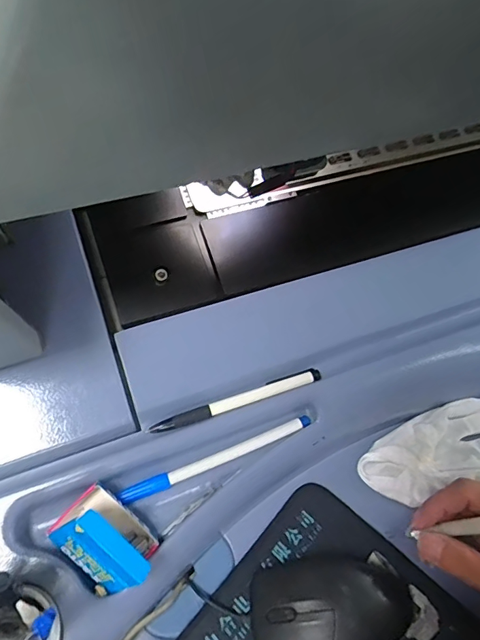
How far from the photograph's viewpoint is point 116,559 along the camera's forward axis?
266mm

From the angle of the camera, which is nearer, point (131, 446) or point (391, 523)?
point (131, 446)

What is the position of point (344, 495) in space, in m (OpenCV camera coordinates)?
(0.085, 0.143, 0.368)

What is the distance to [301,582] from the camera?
30.7 cm

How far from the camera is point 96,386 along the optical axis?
12.67 inches

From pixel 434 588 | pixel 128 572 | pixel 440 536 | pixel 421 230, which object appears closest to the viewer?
pixel 128 572

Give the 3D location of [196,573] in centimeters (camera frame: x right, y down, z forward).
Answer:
(-3.2, 18.7, 33.4)

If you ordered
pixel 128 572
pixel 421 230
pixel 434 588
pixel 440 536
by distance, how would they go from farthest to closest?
pixel 421 230, pixel 434 588, pixel 440 536, pixel 128 572

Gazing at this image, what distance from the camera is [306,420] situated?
0.350 m

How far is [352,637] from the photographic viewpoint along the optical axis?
291 mm

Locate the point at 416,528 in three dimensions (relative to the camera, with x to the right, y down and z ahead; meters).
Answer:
(0.120, 0.143, 0.309)

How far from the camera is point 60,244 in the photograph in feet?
1.118

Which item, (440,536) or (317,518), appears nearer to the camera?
(440,536)

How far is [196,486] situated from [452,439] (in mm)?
226

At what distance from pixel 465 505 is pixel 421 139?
311mm

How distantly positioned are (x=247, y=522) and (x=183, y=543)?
0.051 metres

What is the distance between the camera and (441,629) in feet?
1.046

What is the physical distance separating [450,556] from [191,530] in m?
0.183

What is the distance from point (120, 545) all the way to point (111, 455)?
2.61 inches

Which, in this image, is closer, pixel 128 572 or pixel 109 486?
pixel 128 572

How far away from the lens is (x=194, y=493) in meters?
0.329

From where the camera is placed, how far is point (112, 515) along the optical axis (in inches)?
11.70

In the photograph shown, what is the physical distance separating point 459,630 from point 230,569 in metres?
0.166
